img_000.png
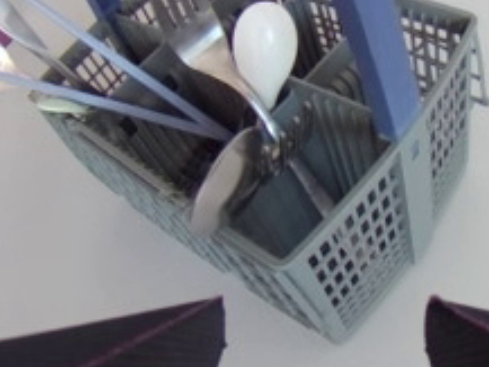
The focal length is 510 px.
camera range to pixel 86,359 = 6.9 cm
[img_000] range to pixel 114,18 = 33.2 cm
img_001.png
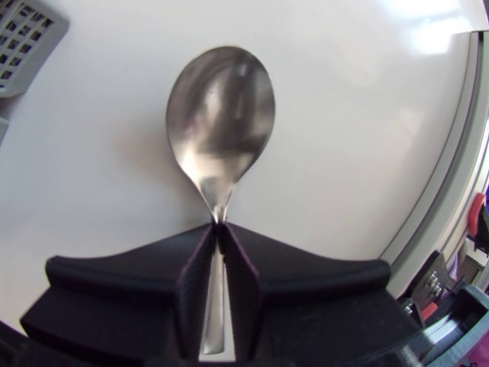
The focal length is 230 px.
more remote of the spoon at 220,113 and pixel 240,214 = pixel 240,214
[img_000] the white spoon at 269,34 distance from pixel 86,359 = 17.5 cm
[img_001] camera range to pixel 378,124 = 12.0 cm
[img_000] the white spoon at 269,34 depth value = 21.5 cm
